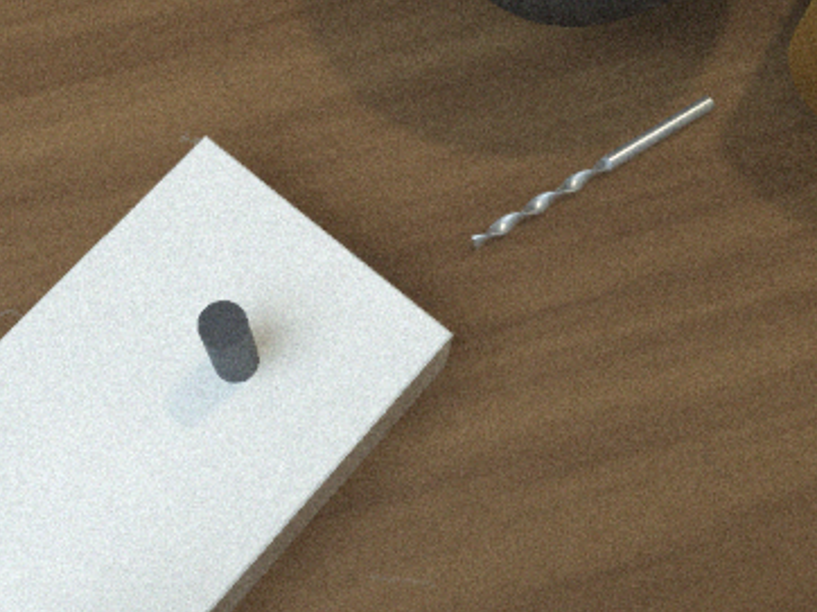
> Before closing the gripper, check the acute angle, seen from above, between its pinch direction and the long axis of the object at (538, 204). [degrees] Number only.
31
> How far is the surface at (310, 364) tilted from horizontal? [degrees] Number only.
0
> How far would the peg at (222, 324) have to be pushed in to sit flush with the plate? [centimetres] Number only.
2
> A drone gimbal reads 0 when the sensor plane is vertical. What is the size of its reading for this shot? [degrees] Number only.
71
